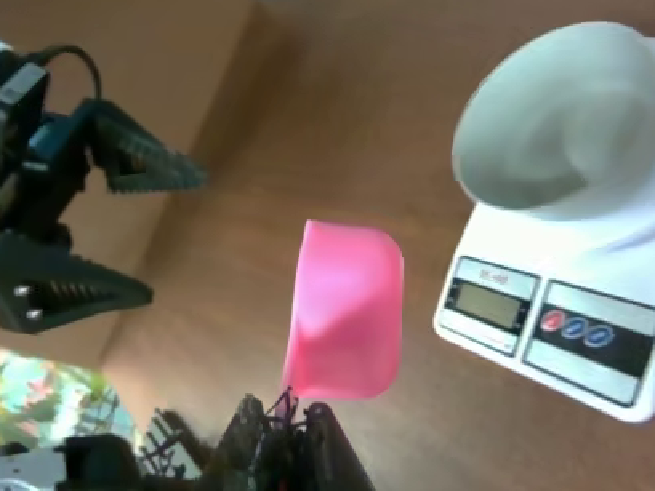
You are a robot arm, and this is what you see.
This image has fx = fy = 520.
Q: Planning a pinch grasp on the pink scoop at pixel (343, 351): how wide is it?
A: Around 2.2 cm.
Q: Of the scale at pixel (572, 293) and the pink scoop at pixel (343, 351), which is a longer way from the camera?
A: The scale.
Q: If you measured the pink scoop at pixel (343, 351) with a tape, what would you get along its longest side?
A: Around 3.8 cm.
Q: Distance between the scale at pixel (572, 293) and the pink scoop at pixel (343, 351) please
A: Around 26.2 cm.
